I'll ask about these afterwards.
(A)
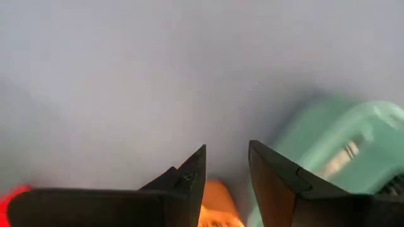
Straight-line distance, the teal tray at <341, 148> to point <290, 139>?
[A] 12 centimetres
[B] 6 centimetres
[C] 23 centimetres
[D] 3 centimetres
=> B
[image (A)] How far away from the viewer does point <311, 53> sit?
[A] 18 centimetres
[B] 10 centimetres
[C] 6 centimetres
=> A
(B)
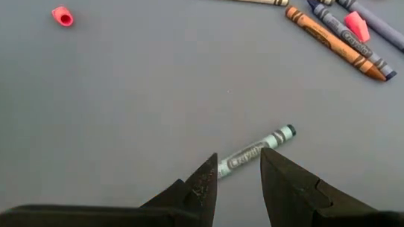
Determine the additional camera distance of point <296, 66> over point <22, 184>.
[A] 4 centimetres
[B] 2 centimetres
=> A
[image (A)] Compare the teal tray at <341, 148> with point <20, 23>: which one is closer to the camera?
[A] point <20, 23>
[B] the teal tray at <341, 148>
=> A
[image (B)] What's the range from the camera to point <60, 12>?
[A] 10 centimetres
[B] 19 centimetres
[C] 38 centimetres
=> B
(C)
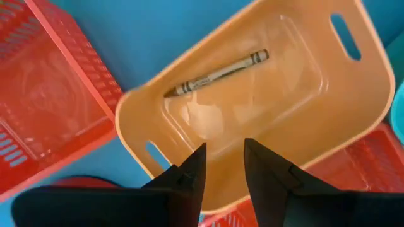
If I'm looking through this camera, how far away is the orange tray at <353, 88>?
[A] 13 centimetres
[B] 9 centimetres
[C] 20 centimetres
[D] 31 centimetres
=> A
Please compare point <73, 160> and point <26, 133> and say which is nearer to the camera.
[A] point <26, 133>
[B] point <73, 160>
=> B
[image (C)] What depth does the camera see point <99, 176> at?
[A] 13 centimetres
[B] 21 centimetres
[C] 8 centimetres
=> B
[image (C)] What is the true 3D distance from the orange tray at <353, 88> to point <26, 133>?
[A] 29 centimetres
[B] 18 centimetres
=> A
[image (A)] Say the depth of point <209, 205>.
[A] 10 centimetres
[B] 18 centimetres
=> B
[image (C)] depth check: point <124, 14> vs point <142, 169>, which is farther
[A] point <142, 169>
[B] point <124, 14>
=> A
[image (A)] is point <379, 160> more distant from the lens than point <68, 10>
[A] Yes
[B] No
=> A
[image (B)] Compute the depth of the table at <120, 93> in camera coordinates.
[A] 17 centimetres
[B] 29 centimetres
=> A
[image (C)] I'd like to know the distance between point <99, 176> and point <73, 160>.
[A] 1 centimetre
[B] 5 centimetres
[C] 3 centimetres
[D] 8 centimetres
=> D
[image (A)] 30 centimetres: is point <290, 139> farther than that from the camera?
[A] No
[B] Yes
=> A
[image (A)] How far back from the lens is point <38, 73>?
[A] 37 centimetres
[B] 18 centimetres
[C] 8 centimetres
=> B
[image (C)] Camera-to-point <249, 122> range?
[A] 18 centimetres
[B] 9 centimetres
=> A
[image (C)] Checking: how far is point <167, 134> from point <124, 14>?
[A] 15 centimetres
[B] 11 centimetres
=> B
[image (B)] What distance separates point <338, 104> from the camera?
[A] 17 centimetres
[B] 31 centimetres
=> A
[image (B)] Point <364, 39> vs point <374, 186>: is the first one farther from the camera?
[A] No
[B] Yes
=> B
